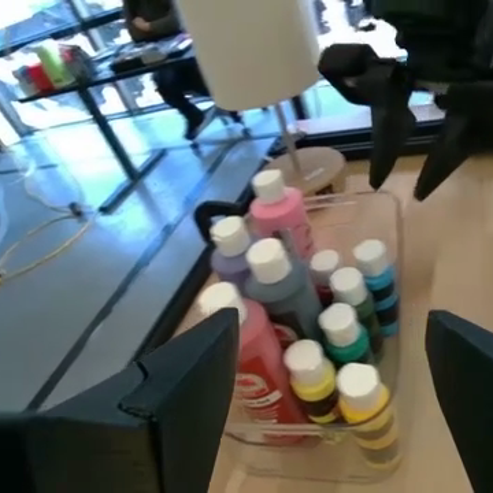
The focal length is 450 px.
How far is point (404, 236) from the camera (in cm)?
54.4
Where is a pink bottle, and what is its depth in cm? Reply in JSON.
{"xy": [263, 390], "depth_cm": 32.8}
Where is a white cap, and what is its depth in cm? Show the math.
Position in the image: (266, 254)
Edge pixels: (258, 241), (278, 281)
Size in the image = sqrt((278 - 258)^2 + (281 - 241)^2) = 45 px
Physical size ≈ 3.3 cm
Distance = focal length * physical size / size in the image = 450 * 3.3 / 45 = 33.0 cm
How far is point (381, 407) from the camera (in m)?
0.300
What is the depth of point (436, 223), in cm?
54.2
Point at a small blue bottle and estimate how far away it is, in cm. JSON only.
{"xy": [370, 252], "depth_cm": 38.5}
